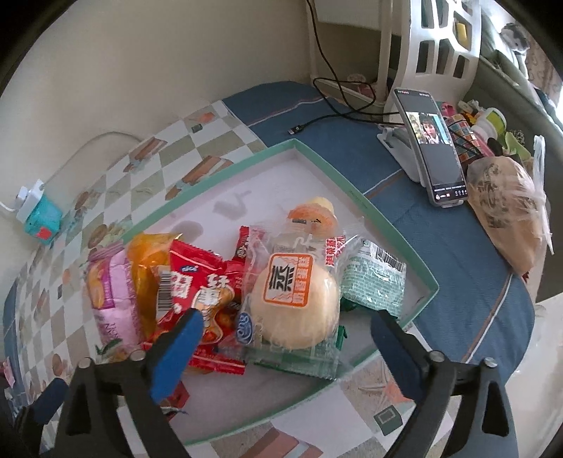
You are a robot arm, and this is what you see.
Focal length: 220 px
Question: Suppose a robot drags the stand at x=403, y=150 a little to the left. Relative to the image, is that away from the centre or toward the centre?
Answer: Toward the centre

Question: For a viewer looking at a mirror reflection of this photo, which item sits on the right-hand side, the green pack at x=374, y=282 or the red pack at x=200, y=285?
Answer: The red pack

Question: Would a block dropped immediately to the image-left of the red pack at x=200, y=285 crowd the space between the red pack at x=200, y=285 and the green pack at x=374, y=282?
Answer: No

